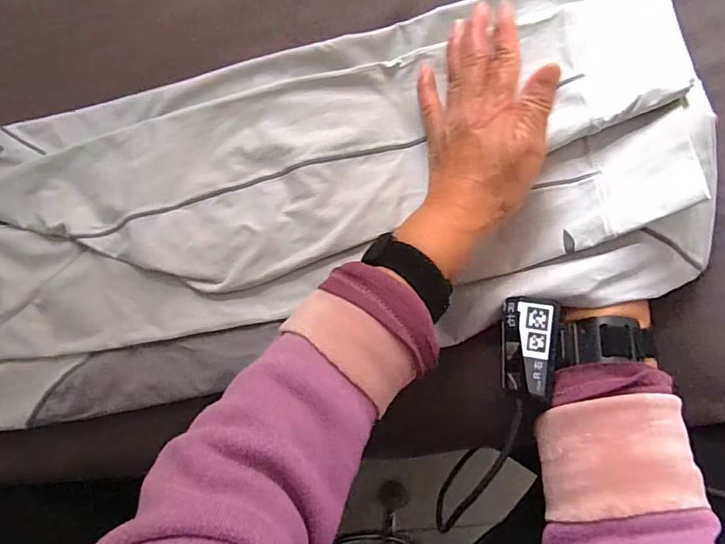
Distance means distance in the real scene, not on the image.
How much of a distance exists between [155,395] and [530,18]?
0.429 metres

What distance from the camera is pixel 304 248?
0.412 metres

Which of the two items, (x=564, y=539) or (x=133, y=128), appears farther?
(x=133, y=128)

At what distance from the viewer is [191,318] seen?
423 mm

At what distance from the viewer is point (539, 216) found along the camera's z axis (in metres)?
0.372

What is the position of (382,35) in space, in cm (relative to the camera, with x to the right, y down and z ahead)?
(1.5, -19.2, 41.4)

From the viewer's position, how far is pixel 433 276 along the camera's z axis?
0.319 m

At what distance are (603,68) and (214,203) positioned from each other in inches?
12.32

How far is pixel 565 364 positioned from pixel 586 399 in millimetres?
25

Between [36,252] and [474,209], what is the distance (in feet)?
1.263

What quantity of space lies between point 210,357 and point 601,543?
0.310 meters

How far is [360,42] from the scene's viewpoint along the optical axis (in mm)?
416

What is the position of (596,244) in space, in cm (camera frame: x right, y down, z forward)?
(15.6, -1.8, 34.0)

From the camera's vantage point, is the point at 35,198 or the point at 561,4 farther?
the point at 35,198

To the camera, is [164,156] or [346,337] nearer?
[346,337]

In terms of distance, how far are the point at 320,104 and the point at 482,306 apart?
213 mm

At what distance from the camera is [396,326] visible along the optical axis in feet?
0.981

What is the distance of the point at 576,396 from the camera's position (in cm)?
33.6

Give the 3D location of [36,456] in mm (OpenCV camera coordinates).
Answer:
(-310, 176, 465)

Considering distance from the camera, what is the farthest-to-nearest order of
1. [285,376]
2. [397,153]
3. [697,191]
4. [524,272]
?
[397,153] → [524,272] → [697,191] → [285,376]

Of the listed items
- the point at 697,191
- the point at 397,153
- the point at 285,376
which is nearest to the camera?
the point at 285,376

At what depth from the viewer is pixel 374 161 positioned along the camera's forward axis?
418 millimetres

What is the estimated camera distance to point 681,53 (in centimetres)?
34.8
